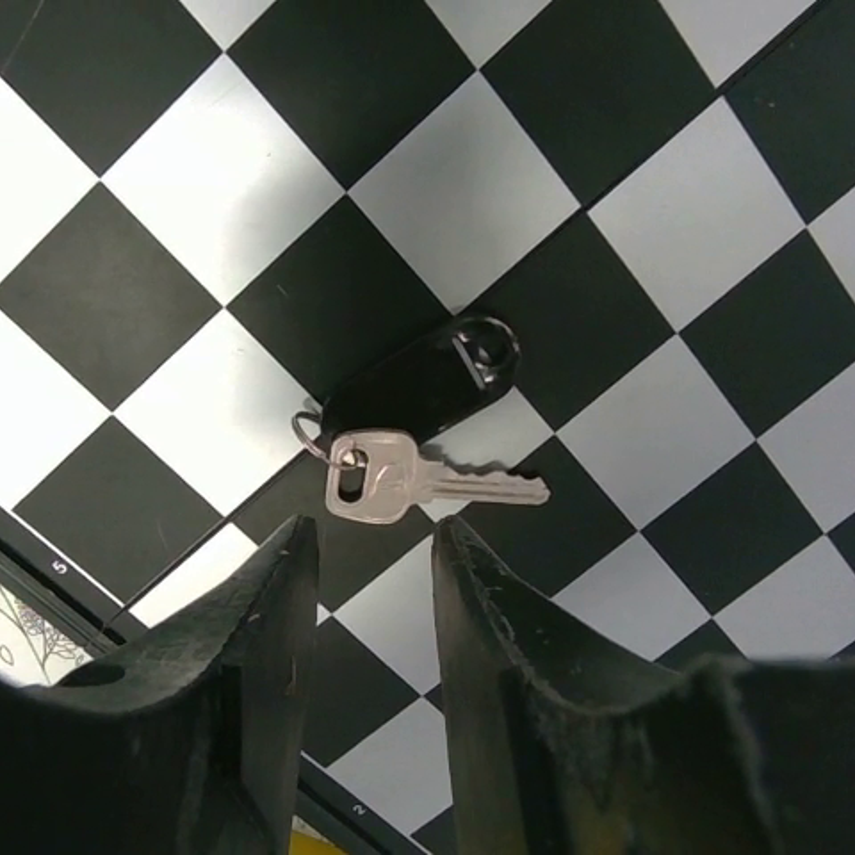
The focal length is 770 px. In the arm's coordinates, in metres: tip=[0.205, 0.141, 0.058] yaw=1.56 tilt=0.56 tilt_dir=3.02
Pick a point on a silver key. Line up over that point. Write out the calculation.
Silver key: at (405, 480)
Going straight down, the gripper lands at: (367, 481)
Offset right in the image ≈ 0.009 m
Offset up in the image ≈ 0.000 m
Image right, in the arm's axes = (cos(yaw), sin(yaw)) = (cos(1.56), sin(1.56)) = (0.011, 1.000)
Image up, in the arm's axes = (-sin(yaw), cos(yaw)) = (-1.000, 0.011)
Move = offset right × image right + offset up × image up = 0.009 × (0.011, 1.000) + 0.000 × (-1.000, 0.011) = (0.000, 0.009) m
New position = tip + move = (0.205, 0.141) + (0.000, 0.009) = (0.205, 0.150) m
Length of the move = √(0.000² + 0.009²) = 0.009 m
Lined up to begin with (within 0.02 m)? 0.009 < 0.02, so yes
